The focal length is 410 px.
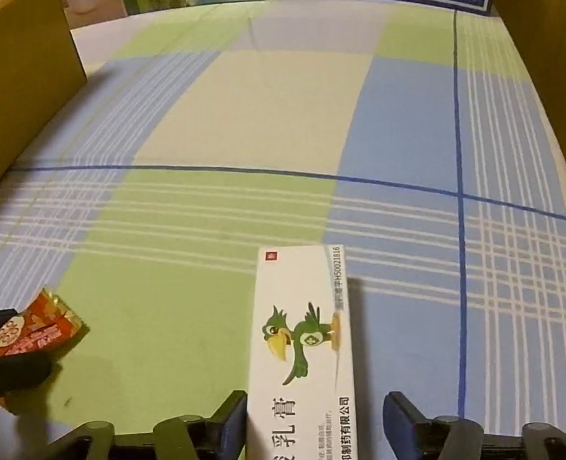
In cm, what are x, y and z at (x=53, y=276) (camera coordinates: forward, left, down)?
(22.7, 14.1, 2.3)

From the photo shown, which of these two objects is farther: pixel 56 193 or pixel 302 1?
pixel 302 1

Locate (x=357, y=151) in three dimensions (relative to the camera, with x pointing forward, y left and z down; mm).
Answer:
(267, -48, -52)

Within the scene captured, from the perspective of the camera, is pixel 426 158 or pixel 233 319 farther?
pixel 426 158

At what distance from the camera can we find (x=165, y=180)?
26.9 centimetres

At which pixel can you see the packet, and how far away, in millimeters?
(34, 330), 185 millimeters

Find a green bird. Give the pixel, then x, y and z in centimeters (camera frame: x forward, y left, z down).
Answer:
(303, 361), at (13.4, -0.7, 4.4)

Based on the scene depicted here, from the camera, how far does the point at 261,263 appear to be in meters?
0.17

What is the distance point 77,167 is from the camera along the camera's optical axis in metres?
0.30

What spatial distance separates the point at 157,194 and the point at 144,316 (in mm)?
89

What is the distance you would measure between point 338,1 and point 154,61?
23.8 centimetres

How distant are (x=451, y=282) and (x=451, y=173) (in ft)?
0.28

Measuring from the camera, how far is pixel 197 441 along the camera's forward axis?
0.09 metres

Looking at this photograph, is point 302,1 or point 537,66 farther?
point 537,66

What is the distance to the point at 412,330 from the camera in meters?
0.18

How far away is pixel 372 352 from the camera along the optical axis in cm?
17.6

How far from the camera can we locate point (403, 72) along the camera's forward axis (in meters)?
0.34

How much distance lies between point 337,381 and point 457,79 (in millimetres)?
303

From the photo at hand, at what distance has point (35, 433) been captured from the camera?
0.532 ft
